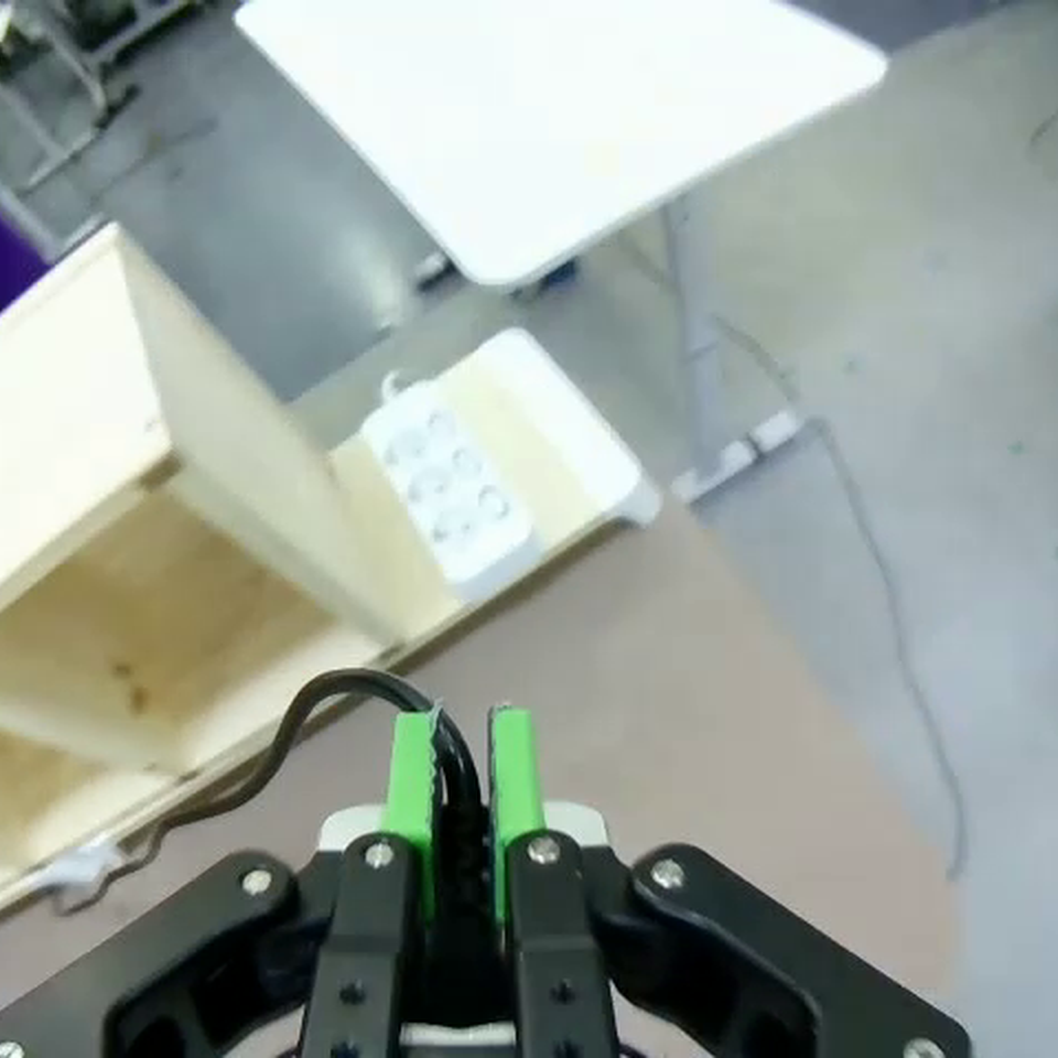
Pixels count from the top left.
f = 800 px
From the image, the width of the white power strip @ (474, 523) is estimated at 2.8 inches.
